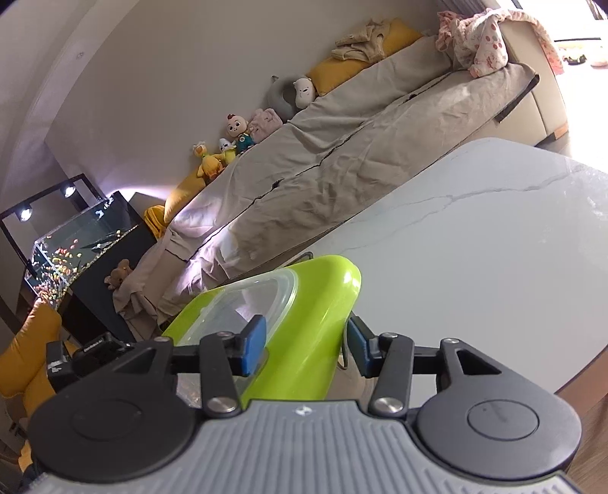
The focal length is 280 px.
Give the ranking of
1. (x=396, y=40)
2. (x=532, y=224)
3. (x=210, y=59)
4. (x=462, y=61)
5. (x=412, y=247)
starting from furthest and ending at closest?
(x=210, y=59) > (x=396, y=40) > (x=462, y=61) > (x=412, y=247) > (x=532, y=224)

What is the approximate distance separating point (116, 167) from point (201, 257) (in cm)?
128.7

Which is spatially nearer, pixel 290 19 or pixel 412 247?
pixel 412 247

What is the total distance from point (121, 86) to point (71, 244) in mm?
1226

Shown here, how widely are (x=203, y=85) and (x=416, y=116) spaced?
141.9 cm

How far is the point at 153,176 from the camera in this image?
1.890m

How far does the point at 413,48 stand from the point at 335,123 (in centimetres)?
70.2

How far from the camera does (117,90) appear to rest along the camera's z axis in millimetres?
1537

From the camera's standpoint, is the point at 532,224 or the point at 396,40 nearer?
the point at 532,224

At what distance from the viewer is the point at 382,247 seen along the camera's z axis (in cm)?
51.6

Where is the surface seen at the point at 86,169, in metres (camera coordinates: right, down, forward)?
(-1.894, -0.773, 1.840)

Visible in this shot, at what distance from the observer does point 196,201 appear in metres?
1.769

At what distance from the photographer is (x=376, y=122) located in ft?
4.028

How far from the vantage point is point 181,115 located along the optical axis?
167.7cm

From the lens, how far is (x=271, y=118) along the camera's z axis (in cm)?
161.9

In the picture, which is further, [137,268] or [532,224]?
[137,268]

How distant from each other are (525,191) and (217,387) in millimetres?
484

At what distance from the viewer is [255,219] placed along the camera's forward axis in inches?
49.94

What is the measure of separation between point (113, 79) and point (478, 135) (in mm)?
2420

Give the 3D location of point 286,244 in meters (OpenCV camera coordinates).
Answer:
(-0.074, -0.059, 1.163)

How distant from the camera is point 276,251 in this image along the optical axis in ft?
3.866

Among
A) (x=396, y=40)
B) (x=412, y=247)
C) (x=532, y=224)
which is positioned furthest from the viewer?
(x=396, y=40)

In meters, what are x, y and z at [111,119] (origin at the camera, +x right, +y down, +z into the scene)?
(-1.519, -1.094, 1.649)
